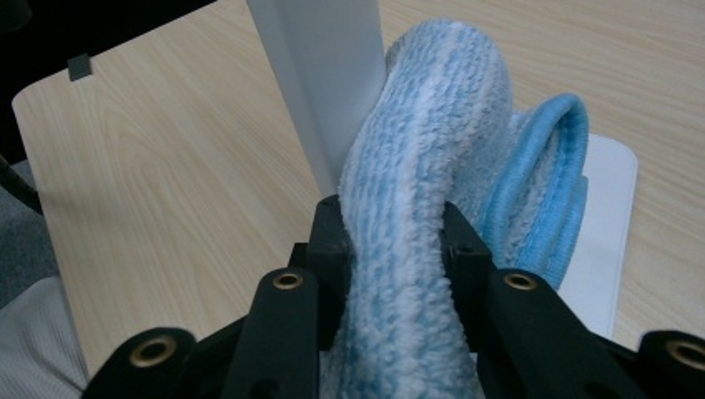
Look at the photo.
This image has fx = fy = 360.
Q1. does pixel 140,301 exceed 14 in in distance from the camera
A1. no

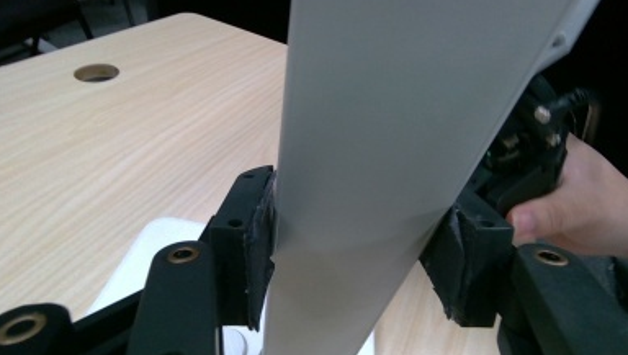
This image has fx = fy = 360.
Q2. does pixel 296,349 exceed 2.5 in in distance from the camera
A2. yes

